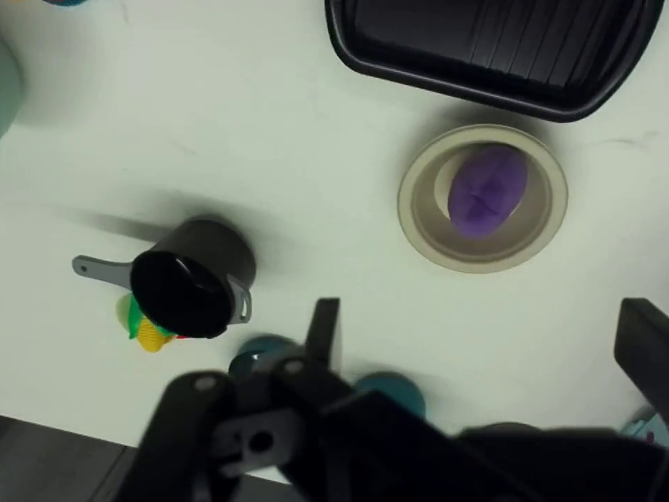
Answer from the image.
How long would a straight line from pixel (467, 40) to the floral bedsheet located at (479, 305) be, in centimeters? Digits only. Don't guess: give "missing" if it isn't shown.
missing

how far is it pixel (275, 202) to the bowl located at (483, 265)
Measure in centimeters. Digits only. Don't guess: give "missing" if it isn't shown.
23.2

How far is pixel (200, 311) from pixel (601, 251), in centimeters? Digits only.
44.7

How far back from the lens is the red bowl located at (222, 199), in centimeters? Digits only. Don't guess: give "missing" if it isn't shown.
missing

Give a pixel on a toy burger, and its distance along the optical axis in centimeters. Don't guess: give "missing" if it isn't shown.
missing

